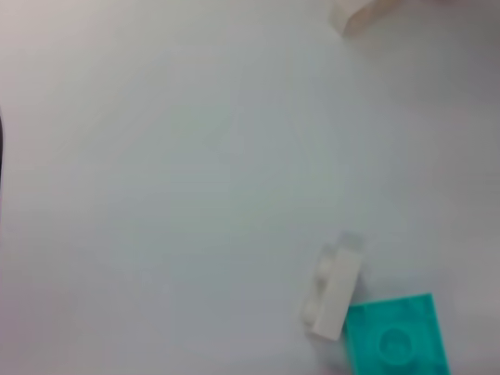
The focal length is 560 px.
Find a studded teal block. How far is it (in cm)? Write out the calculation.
Position in the image: (397, 346)
Edges: (347, 354), (442, 338)
Size in the image = √((442 - 347)² + (354 - 338)²) = 96 px
True size ≈ 3.3 cm
Depth = focal length · true size / size in the image = 560 · 3.3 / 96 = 19.2 cm
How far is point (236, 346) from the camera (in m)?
0.20
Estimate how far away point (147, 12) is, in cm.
23.3
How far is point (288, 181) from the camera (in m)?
0.22
